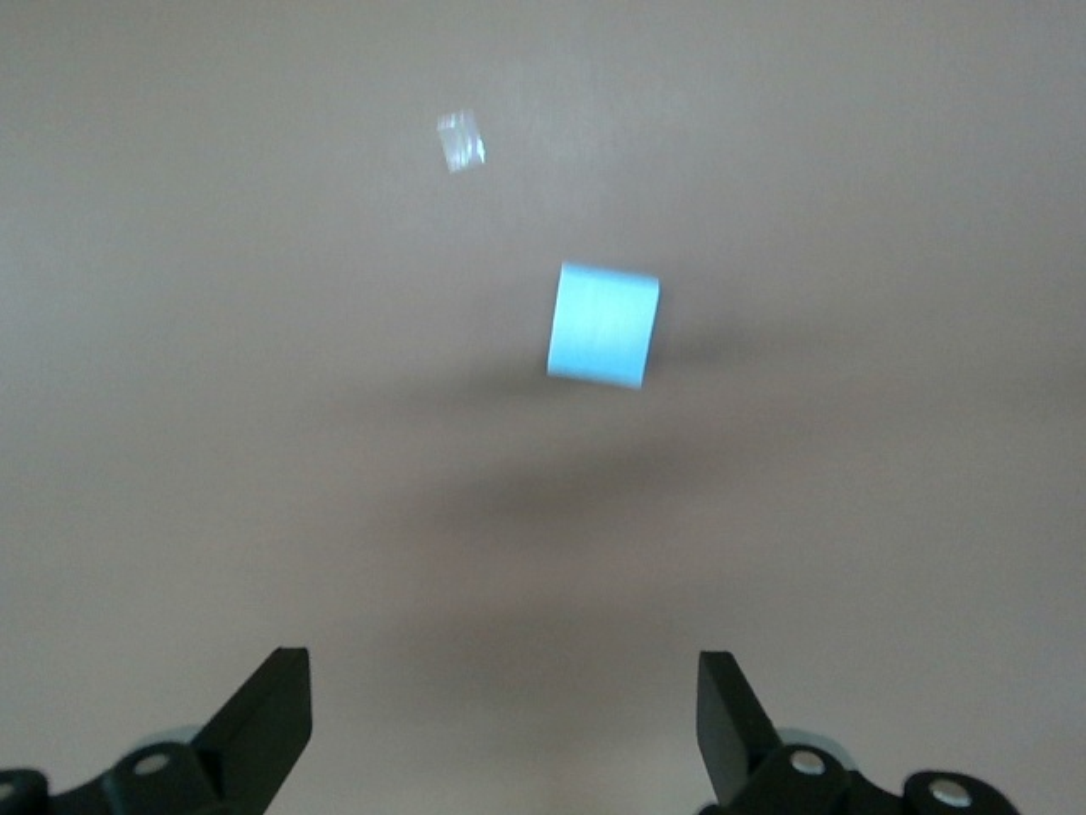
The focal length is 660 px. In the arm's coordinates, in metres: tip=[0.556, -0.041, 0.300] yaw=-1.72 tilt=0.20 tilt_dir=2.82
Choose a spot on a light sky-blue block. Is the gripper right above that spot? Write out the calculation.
Light sky-blue block: at (604, 309)
Spot straight below the gripper: (547, 381)
Gap right in the picture ≈ 0.039 m
Gap up in the picture ≈ 0.053 m
Picture right, in the arm's axes = (cos(yaw), sin(yaw)) = (cos(-1.72), sin(-1.72)) = (-0.149, -0.989)
Picture up, in the arm's axes = (-sin(yaw), cos(yaw)) = (0.989, -0.149)
Move = gap right × picture right + gap up × picture up = 0.039 × (-0.149, -0.989) + 0.053 × (0.989, -0.149) = (0.047, -0.046) m
Goal = tip + move = (0.556, -0.041) + (0.047, -0.046) = (0.603, -0.087) m
Length of the move = √(0.047² + (-0.046)²) = 0.066 m
Lined up (within 0.02 m)? 0.066 ≥ 0.02, so no
